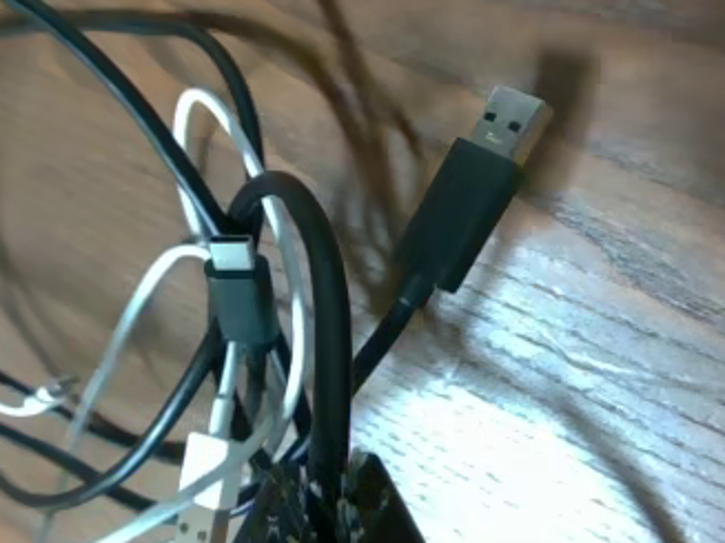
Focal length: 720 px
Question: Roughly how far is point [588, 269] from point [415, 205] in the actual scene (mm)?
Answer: 40

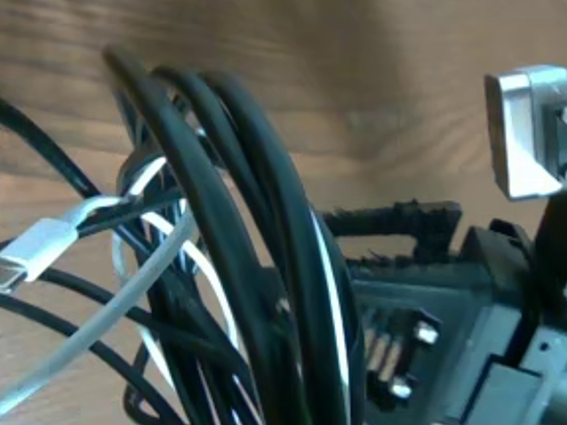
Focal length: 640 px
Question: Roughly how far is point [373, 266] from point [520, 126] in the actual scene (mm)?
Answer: 64

